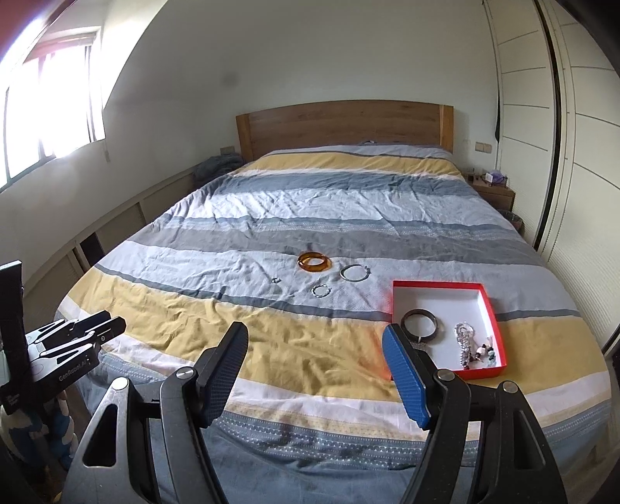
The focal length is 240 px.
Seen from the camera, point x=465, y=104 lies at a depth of 135.5 cm.
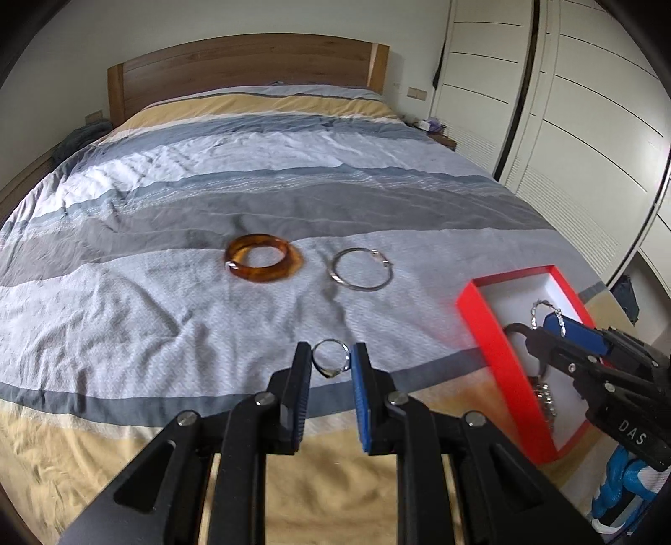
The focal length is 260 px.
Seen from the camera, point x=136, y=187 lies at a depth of 39.1 cm.
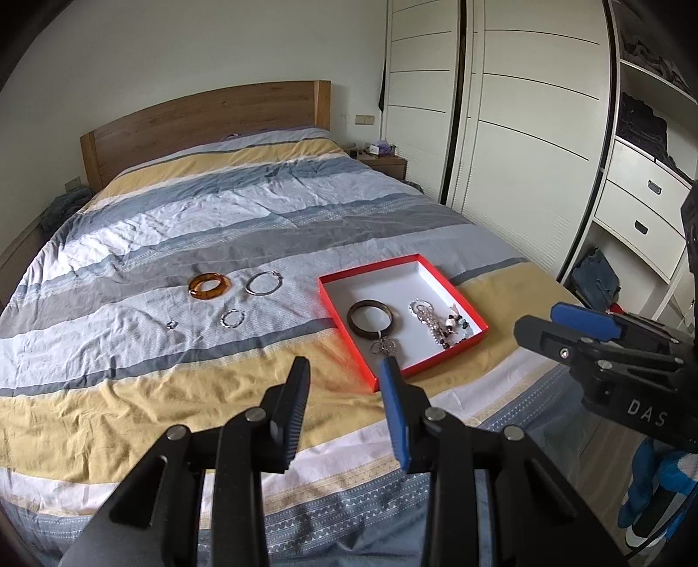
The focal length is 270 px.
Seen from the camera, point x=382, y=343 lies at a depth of 38.4 cm.
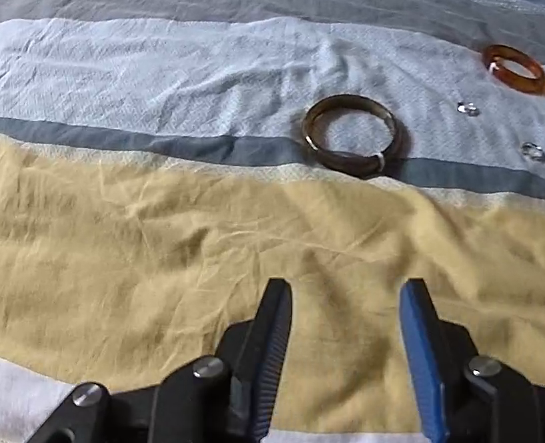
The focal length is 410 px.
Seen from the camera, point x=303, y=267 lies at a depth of 23.5 cm.
